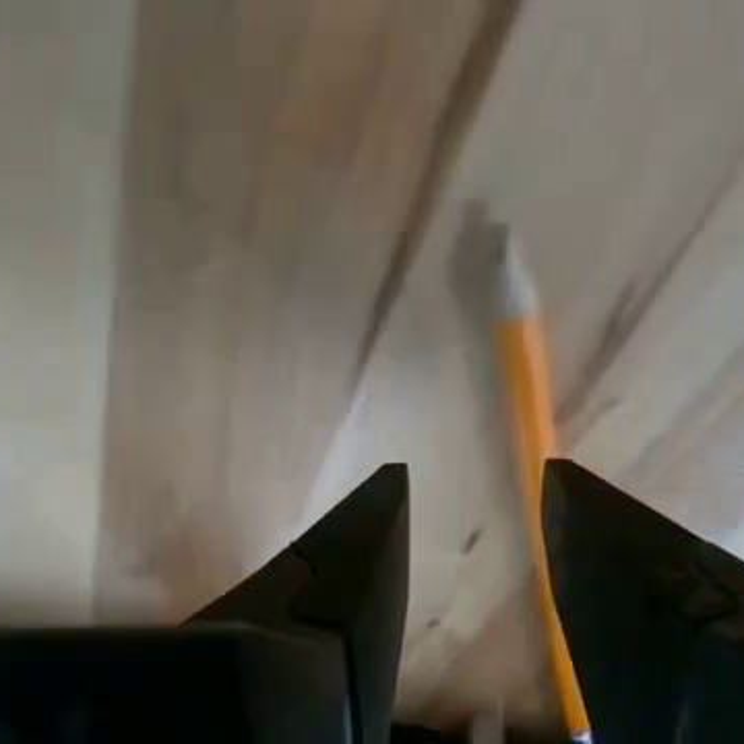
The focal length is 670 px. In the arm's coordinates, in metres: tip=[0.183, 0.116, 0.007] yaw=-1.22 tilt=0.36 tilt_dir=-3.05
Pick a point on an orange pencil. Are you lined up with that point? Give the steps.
Orange pencil: at (528, 422)
Spot straight below the gripper: (487, 421)
Error right in the picture ≈ 0.007 m
Error up in the picture ≈ 0.001 m
Picture right, in the arm's axes = (cos(yaw), sin(yaw)) = (cos(-1.22), sin(-1.22)) = (0.344, -0.939)
Picture up, in the arm's axes = (-sin(yaw), cos(yaw)) = (0.939, 0.344)
Move = error right × picture right + error up × picture up = 0.007 × (0.344, -0.939) + 0.001 × (0.939, 0.344) = (0.003, -0.006) m
Goal = tip + move = (0.183, 0.116) + (0.003, -0.006) = (0.186, 0.110) m
Distance to move = √(0.003² + (-0.006)²) = 0.007 m
Lined up (within 0.02 m)? 0.007 < 0.02, so yes
